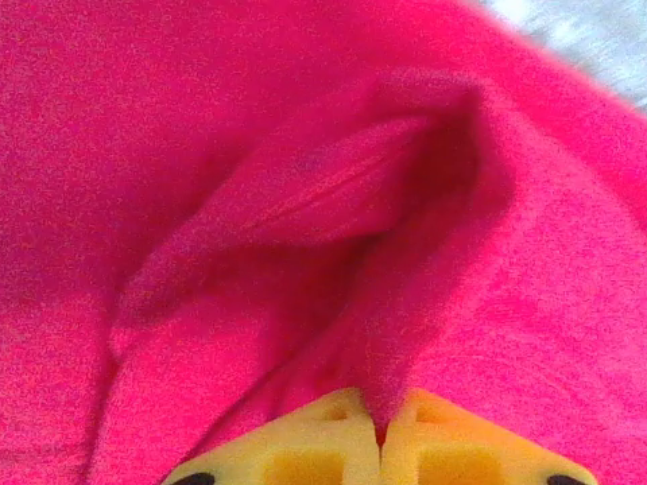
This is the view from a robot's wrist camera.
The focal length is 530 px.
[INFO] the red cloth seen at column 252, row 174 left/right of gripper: left
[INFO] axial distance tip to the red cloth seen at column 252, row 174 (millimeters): 30
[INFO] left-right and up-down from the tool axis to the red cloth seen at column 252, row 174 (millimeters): left 25 and up 35
